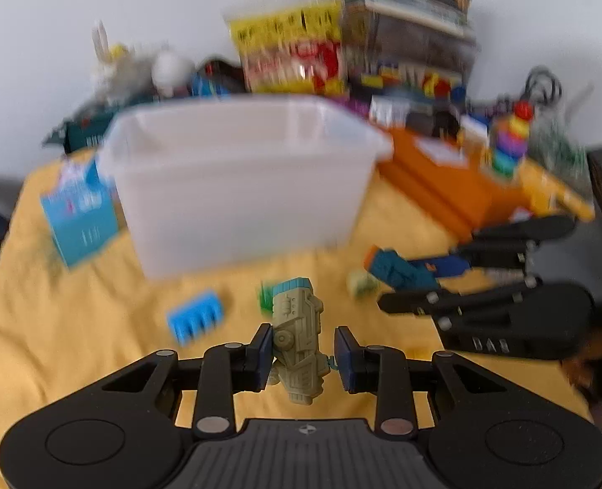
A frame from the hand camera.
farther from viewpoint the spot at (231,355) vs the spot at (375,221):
the spot at (375,221)
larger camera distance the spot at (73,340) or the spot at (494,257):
the spot at (73,340)
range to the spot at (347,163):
29 cm
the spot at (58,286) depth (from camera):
26 cm
